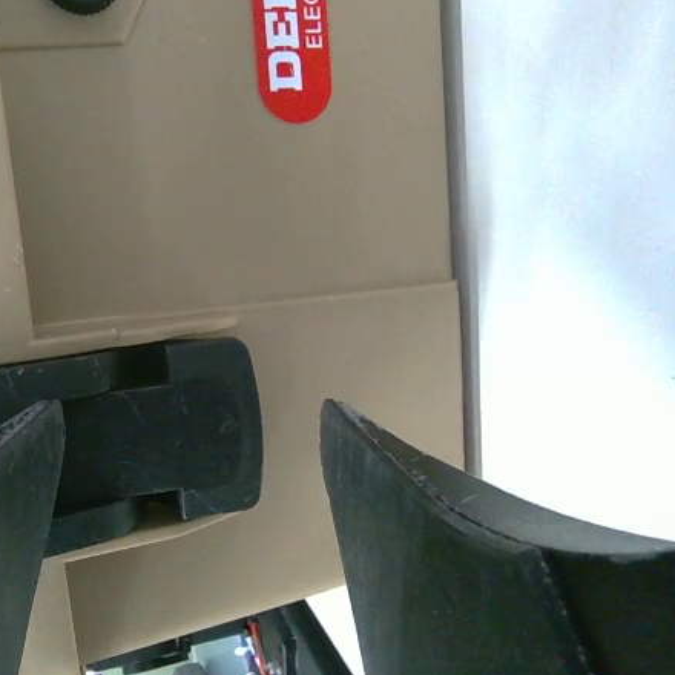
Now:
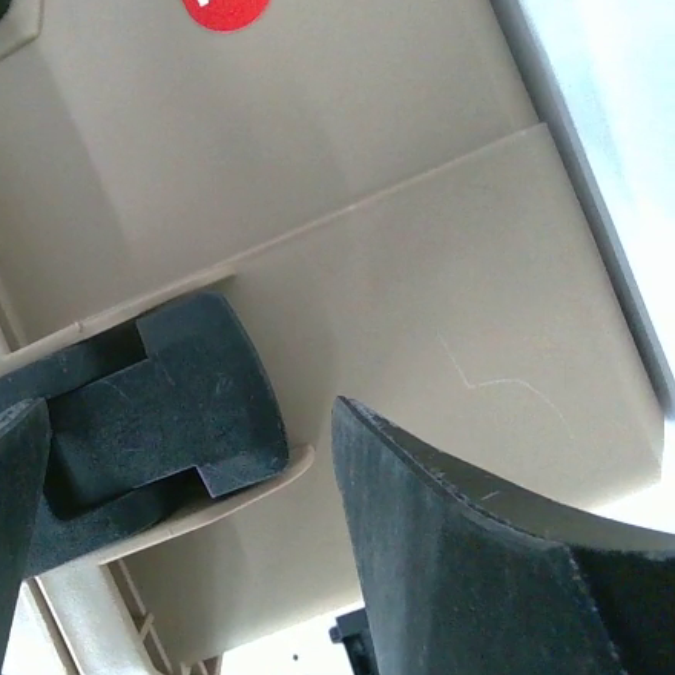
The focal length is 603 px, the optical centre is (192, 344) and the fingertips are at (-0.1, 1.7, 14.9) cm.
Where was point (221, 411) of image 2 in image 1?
[219, 447]
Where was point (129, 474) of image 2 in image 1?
[119, 484]
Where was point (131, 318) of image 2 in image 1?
[160, 340]
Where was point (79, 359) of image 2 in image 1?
[106, 366]
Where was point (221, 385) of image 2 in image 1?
[227, 425]
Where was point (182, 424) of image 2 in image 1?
[181, 450]
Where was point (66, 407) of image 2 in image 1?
[78, 410]
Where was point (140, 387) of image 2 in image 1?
[154, 408]
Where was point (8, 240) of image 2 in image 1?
[39, 221]
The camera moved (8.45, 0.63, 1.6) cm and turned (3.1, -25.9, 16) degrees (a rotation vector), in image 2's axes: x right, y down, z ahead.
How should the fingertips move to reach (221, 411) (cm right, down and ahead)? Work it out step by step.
Same point in image 1: (219, 447)
Lens distortion: small
Corrected for the turn = (219, 447) rotated by (-3.1, 25.9, -16) degrees = (557, 443)
Disparity in x = 557 − 221 = 336 px
Pixels from centre = 557 − 192 = 365 px
Depth = (focal length × move right − pixels from centre × move ahead) ÷ disparity = (603 × 8.45 − 365 × 1.6) ÷ 336 = (5095.35 − 584) ÷ 336 = 4511.35 ÷ 336 = 13.4 cm
Right of the camera = (x − centre x) × depth ÷ focal length = (221 − 192) × 13.4 ÷ 603 = 0.6 cm
Down from the camera = (y − centre y) × depth ÷ focal length = (411 − 344) × 13.4 ÷ 603 = 1.5 cm
From the fingertips = (right, down, depth) − fingertips = (0.6, 1.5, 13.4) − (-0.1, 1.7, 14.9) = (0.7, -0.2, -1.5) cm
Between the fingers? maybe
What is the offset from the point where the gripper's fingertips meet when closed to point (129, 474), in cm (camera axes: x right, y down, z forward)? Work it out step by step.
Same point in image 1: (119, 484)
Lens distortion: small
Corrected for the turn = (119, 484) rotated by (-3.1, 25.9, -16) degrees = (448, 505)
Disparity in x = 448 − 129 = 319 px
Pixels from centre = 448 − 192 = 256 px
Depth = (focal length × move right − pixels from centre × move ahead) ÷ disparity = (603 × 8.45 − 256 × 1.6) ÷ 319 = (5095.35 − 409.6) ÷ 319 = 4685.75 ÷ 319 = 14.7 cm
Right of the camera = (x − centre x) × depth ÷ focal length = (129 − 192) × 14.7 ÷ 603 = -1.5 cm
Down from the camera = (y − centre y) × depth ÷ focal length = (474 − 344) × 14.7 ÷ 603 = 3.2 cm
From the fingertips = (right, down, depth) − fingertips = (-1.5, 3.2, 14.7) − (-0.1, 1.7, 14.9) = (-1.4, 1.5, -0.2) cm
Between the fingers? yes
